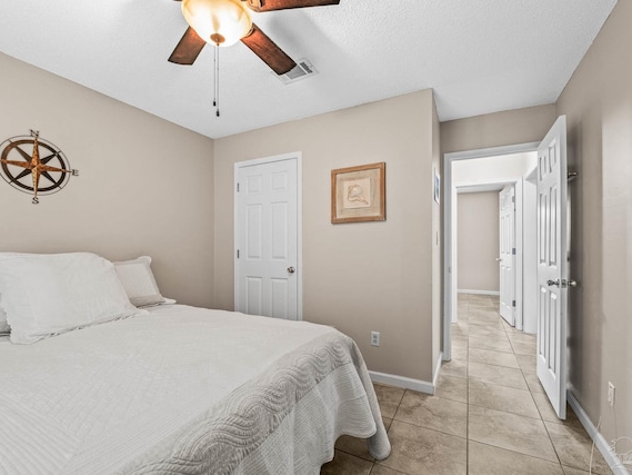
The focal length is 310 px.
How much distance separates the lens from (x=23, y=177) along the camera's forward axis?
2102 millimetres

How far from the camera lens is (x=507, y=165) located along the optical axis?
14.3ft

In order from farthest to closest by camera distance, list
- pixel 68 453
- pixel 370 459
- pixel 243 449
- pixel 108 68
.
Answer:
1. pixel 108 68
2. pixel 370 459
3. pixel 243 449
4. pixel 68 453

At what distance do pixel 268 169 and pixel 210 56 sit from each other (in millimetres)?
1327

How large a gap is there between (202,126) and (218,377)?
112 inches

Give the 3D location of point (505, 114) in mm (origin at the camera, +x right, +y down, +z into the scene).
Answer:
(1777, -1155, 2868)

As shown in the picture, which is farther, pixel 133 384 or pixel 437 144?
pixel 437 144

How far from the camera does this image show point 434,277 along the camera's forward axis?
8.40ft

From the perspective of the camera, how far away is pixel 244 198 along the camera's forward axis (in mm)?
3430

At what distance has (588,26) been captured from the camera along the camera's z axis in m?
1.77

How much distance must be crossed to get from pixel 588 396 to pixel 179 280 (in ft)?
11.2

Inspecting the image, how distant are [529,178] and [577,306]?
2.35 meters

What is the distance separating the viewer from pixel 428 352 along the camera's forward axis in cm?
244

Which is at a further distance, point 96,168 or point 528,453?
point 96,168

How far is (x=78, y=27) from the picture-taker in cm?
178

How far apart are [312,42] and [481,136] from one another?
76.8 inches

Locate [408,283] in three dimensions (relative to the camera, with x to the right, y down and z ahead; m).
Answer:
(0.76, 0.38, 2.54)

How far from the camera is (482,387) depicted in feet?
8.17

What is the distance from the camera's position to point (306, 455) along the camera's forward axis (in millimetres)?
1240

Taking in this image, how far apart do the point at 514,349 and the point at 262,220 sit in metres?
3.09

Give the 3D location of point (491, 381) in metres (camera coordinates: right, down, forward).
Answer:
(1.49, 1.22, 2.61)

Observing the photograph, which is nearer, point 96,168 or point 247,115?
point 96,168

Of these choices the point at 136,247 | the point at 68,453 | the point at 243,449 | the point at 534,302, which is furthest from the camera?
the point at 534,302
